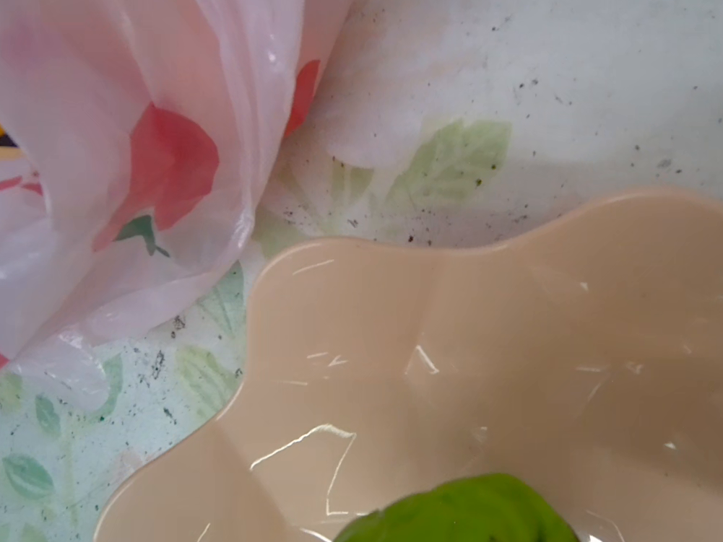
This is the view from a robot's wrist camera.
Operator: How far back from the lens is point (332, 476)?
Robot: 162 mm
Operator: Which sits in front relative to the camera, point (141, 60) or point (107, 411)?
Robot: point (141, 60)
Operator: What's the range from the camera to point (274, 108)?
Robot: 147 mm
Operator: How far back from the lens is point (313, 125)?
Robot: 216 mm
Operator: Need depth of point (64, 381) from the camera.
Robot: 266 mm
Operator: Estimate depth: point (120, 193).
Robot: 140 mm
